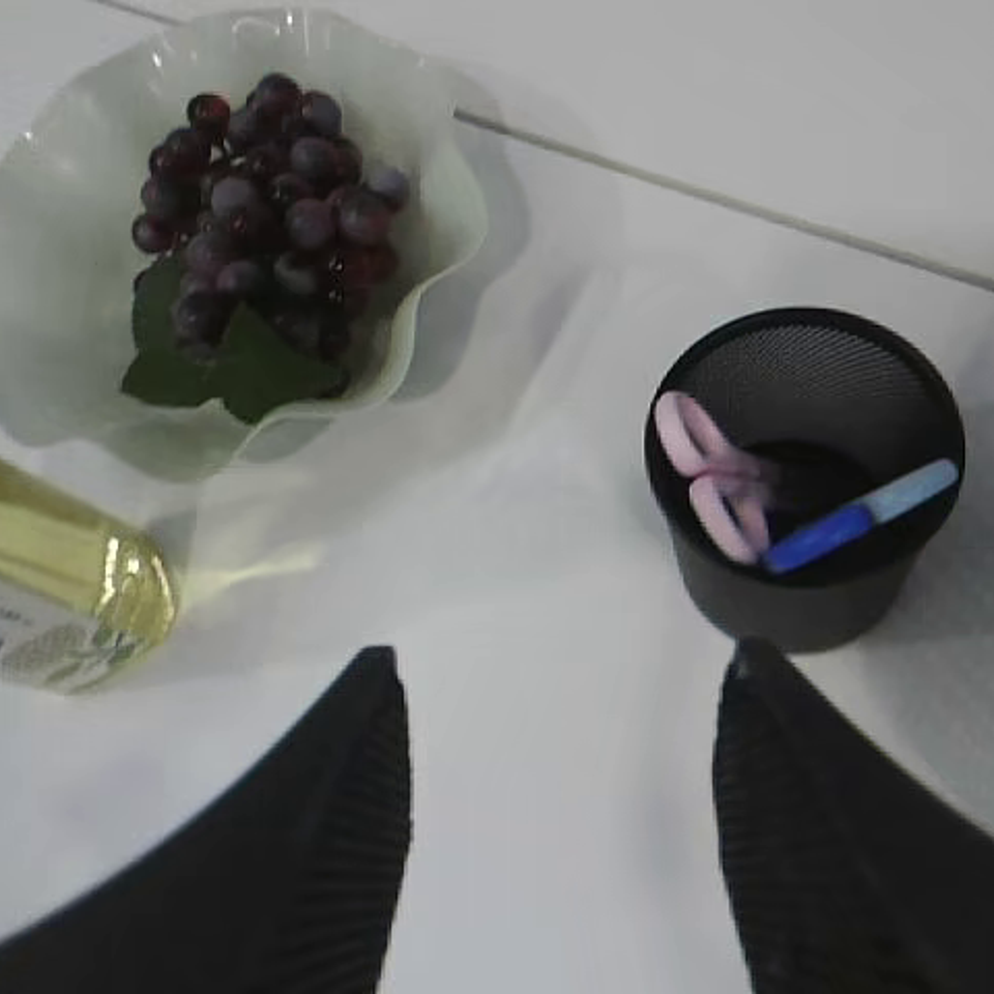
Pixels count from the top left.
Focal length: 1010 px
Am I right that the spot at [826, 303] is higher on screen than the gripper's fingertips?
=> Yes.
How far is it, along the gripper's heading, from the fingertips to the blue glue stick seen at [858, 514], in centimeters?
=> That'd be 11.9 cm.
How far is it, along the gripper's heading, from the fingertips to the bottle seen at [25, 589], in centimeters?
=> That'd be 17.7 cm.
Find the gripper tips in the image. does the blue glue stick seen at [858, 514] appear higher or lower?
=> In the image, the blue glue stick seen at [858, 514] appears higher than the gripper tips.
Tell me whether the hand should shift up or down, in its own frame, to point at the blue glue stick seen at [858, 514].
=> In the end effector's frame, pointing straight at the blue glue stick seen at [858, 514] requires the gripper to move down.
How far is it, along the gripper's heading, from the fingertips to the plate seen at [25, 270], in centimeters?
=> That'd be 33.2 cm.
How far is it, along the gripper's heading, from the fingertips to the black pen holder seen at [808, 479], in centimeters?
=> That'd be 22.3 cm.
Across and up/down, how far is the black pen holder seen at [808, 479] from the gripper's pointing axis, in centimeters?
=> To line the gripper up with the black pen holder seen at [808, 479] in its own frame, it should move 9.3 cm right and 8.3 cm down.
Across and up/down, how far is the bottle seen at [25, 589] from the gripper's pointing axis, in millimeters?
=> The alignment correction needed for the bottle seen at [25, 589] in the gripper's frame is 161 mm left and 95 mm down.
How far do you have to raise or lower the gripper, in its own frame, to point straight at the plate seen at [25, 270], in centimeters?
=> The up/down offset of the plate seen at [25, 270] from the tool axis, in gripper coordinates, is 3.3 cm down.
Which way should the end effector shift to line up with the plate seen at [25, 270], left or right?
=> Left, that's it.
